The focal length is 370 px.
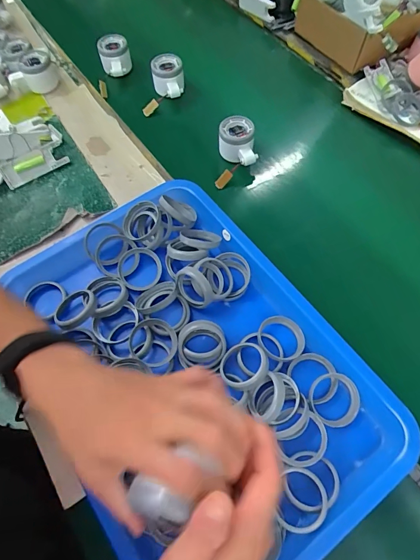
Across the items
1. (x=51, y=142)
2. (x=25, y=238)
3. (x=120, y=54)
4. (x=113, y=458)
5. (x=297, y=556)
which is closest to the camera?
(x=113, y=458)

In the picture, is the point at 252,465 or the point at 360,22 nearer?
the point at 252,465

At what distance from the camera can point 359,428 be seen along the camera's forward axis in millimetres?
429

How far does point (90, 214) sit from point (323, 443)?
0.447m

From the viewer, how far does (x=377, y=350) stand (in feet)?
2.682

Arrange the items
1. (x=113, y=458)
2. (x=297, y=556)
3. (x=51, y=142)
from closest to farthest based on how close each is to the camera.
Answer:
(x=113, y=458) < (x=297, y=556) < (x=51, y=142)

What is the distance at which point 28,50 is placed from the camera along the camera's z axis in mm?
697

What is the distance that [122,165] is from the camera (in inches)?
24.70

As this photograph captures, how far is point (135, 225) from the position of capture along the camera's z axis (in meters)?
0.540

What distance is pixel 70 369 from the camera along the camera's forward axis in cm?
26.8

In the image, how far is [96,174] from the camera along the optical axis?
1.994ft

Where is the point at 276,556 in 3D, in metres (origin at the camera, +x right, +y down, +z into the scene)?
(0.065, 0.269, 0.358)

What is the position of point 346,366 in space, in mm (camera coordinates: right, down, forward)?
(168, 107, 452)

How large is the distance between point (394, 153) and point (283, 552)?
0.639 metres

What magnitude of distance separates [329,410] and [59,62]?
2.555 feet

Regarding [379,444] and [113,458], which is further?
[379,444]

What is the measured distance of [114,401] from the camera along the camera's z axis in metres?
0.242

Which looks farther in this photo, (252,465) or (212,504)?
(252,465)

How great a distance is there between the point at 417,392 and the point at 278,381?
54.5 centimetres

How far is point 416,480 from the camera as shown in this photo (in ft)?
1.340

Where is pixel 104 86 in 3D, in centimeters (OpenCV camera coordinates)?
(-20.5, -37.3, 71.1)

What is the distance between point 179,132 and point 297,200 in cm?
29.2

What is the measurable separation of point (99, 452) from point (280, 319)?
30.1 centimetres
